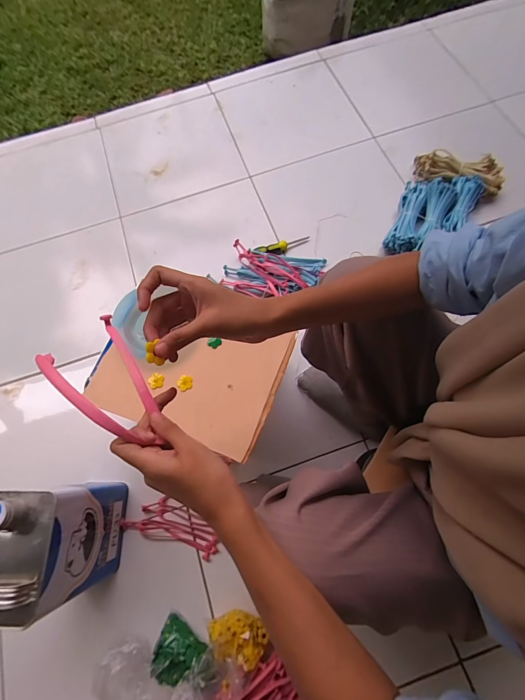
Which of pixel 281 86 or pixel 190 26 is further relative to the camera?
pixel 190 26

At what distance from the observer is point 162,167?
38.09 inches

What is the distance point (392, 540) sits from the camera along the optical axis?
0.340m

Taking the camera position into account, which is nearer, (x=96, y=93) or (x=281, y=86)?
(x=281, y=86)

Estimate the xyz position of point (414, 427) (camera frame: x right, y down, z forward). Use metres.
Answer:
(0.207, 0.106, 0.449)

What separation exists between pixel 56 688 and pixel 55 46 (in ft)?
7.584

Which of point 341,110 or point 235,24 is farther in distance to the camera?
point 235,24

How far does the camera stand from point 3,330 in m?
0.832

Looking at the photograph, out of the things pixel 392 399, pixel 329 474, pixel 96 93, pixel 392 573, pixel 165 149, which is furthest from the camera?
pixel 96 93

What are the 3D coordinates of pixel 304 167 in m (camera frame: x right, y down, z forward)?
(0.121, -0.524, 0.947)

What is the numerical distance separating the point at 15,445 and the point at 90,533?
0.331 m

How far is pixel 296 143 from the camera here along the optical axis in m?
1.099

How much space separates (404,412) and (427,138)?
2.993 feet

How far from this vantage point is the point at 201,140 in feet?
3.363

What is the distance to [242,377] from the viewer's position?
50.9cm

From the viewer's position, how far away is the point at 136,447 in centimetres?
28.3

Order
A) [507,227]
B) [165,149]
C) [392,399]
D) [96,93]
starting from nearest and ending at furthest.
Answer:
[507,227]
[392,399]
[165,149]
[96,93]

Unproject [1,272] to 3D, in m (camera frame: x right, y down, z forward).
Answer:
(-0.687, -0.204, 0.866)

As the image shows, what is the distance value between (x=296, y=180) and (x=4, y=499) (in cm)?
98.7

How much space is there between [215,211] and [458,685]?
112.5cm

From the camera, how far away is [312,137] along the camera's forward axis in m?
1.096

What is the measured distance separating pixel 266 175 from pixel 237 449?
31.63 inches

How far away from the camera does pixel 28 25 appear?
5.365 feet
